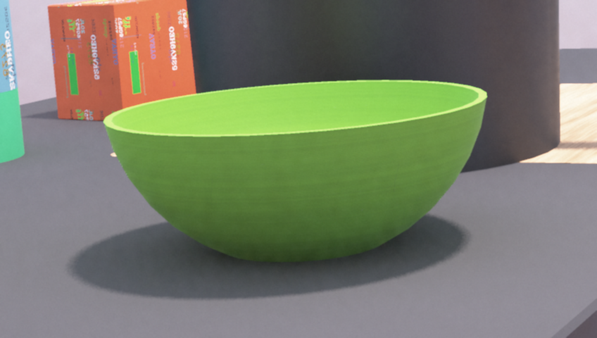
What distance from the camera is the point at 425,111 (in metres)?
0.611

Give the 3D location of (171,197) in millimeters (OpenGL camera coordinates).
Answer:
(-46, -10, -527)

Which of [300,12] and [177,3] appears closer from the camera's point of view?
[300,12]

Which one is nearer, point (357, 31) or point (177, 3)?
point (357, 31)

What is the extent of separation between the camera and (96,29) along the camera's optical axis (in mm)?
976

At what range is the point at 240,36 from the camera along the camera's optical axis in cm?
71.1

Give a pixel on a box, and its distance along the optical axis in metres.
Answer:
(119, 55), 0.968 metres

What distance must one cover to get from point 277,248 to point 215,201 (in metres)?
0.033

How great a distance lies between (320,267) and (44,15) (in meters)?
3.106

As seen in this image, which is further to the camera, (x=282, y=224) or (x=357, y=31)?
(x=357, y=31)

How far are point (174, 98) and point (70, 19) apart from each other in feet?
1.293

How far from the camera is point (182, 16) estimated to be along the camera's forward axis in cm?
101.3

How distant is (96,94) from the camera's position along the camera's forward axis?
0.987m

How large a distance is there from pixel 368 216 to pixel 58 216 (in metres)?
0.198

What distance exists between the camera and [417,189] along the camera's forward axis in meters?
0.526

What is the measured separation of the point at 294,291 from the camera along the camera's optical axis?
0.502m

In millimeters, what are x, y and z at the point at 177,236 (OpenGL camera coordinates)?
(-51, -28, -604)

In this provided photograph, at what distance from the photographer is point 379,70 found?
68.6cm
